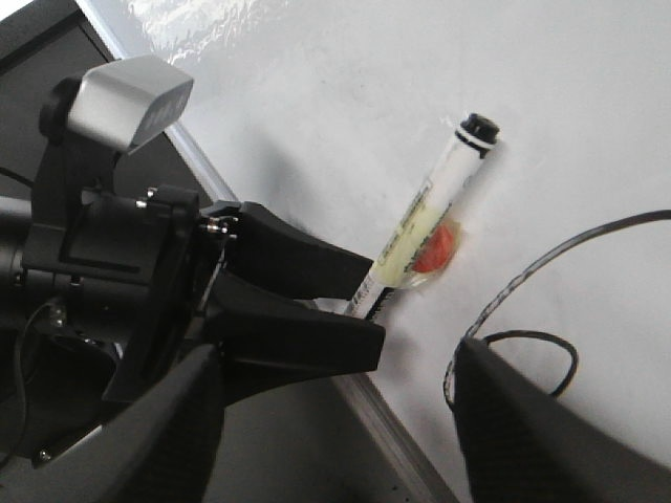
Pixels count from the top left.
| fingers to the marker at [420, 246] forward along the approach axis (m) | 0.107 |
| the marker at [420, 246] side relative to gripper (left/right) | right |
